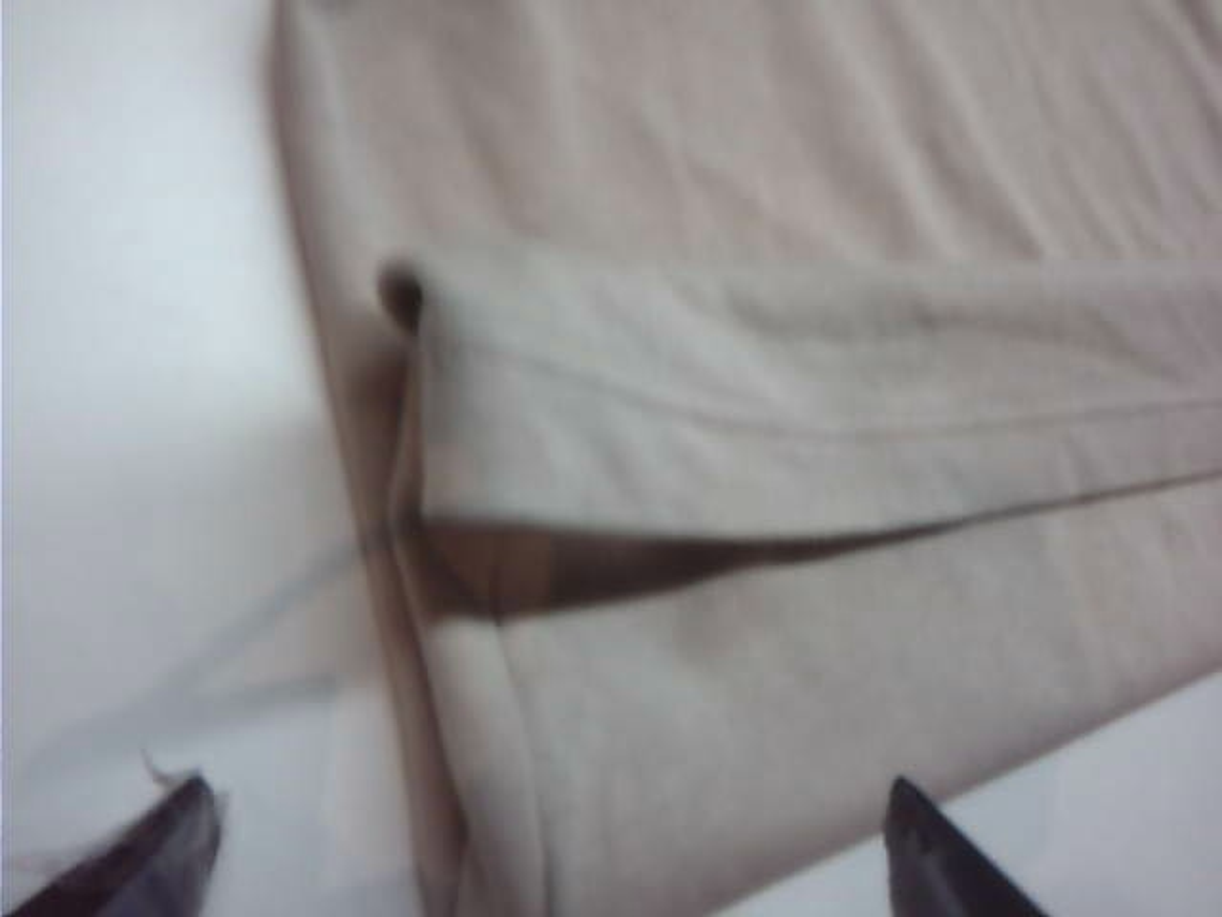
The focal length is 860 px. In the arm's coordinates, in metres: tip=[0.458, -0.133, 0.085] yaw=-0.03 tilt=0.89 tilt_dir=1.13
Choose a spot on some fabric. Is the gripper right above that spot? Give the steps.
Fabric: pixel (783, 425)
Spot straight below the gripper: (434, 779)
Error right in the picture ≈ 0.062 m
Error up in the picture ≈ 0.066 m
Picture right, in the arm's axes = (cos(yaw), sin(yaw)) = (cos(-0.03), sin(-0.03)) = (1.000, -0.030)
Picture up, in the arm's axes = (-sin(yaw), cos(yaw)) = (0.030, 1.000)
Move = error right × picture right + error up × picture up = 0.062 × (1.000, -0.030) + 0.066 × (0.030, 1.000) = (0.064, 0.064) m
Goal = tip + move = (0.458, -0.133) + (0.064, 0.064) = (0.522, -0.069) m
Length of the move = √(0.064² + 0.064²) = 0.091 m
Lined up (within 0.02 m)? 0.091 ≥ 0.02, so no
